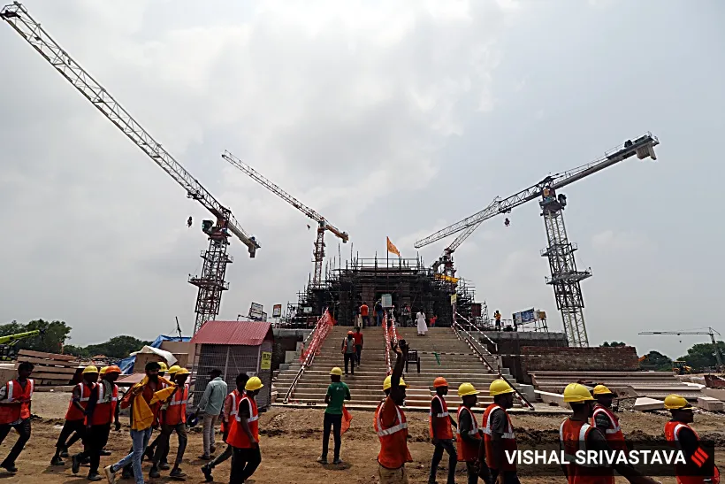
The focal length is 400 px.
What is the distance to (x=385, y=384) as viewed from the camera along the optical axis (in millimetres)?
4867

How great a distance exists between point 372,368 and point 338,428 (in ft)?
28.7

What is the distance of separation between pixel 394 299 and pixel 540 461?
94.8ft

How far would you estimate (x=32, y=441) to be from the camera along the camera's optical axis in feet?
27.3

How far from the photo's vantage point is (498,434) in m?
4.23

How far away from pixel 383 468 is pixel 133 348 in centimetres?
8409

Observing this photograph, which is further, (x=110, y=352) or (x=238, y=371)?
(x=110, y=352)

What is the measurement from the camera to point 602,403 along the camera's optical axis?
15.1 feet

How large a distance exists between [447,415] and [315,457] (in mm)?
3082

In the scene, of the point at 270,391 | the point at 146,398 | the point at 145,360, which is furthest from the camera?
the point at 145,360

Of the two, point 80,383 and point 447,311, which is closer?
point 80,383

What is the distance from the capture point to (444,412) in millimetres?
5547

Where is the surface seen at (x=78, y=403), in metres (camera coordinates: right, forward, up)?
(-4.72, 6.56, -2.69)

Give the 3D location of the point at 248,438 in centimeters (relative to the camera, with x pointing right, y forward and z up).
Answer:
(-141, 489, -243)

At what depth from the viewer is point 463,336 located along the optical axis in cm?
2002

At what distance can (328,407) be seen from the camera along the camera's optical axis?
23.9ft

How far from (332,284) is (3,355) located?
25004mm

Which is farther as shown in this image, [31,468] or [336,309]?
[336,309]

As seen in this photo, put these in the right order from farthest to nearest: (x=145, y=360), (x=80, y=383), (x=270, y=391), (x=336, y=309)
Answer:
(x=336, y=309)
(x=145, y=360)
(x=270, y=391)
(x=80, y=383)

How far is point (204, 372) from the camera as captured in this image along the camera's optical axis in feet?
35.3

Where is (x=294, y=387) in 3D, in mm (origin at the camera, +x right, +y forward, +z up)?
(-2431, 14203, -5212)

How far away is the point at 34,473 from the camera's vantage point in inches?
240

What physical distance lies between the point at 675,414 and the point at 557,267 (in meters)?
45.4
